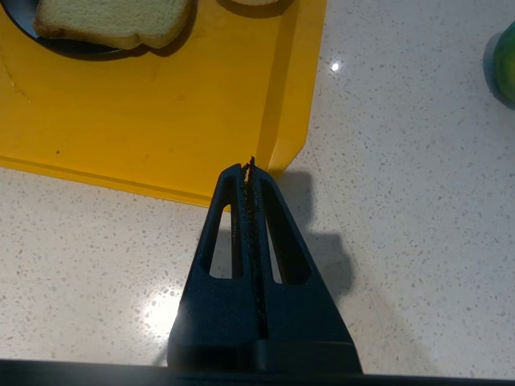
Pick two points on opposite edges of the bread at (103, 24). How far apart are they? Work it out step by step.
True size ≈ 13.8 cm
Edge pixels: (33, 24), (184, 24)
Size in the image = 184 − 33 = 151 px
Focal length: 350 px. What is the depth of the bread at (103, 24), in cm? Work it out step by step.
Depth = focal length × true size / size in the image = 350 × 13.8 / 151 = 32.0 cm
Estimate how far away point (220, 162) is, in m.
0.31
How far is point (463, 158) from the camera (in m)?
0.32
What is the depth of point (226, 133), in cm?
31.9
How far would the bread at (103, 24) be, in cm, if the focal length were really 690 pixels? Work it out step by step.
Depth = focal length × true size / size in the image = 690 × 13.8 / 151 = 63.1 cm
